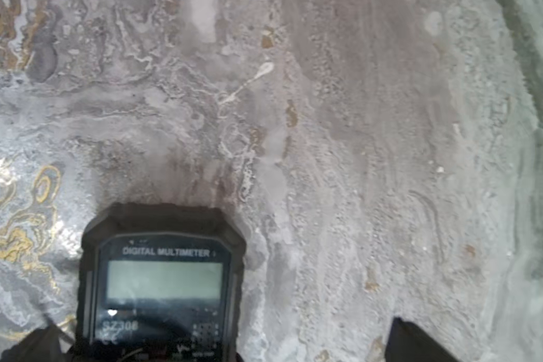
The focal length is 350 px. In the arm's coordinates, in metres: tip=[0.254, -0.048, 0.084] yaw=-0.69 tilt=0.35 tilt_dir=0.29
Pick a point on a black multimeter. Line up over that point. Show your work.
Black multimeter: at (161, 260)
Going straight down, the gripper lands at: (201, 256)
Offset right in the image ≈ -0.016 m
Offset up in the image ≈ 0.000 m
Image right, in the arm's axes = (cos(yaw), sin(yaw)) = (cos(-0.69), sin(-0.69)) = (0.771, -0.637)
Image up, in the arm's axes = (-sin(yaw), cos(yaw)) = (0.637, 0.771)
Move = offset right × image right + offset up × image up = -0.016 × (0.771, -0.637) + 0.000 × (0.637, 0.771) = (-0.012, 0.010) m
Target = tip + move = (0.254, -0.048) + (-0.012, 0.010) = (0.242, -0.038) m
Distance to move = √((-0.012)² + 0.010²) = 0.016 m
Lined up already (within 0.02 m)? 0.016 < 0.02, so yes
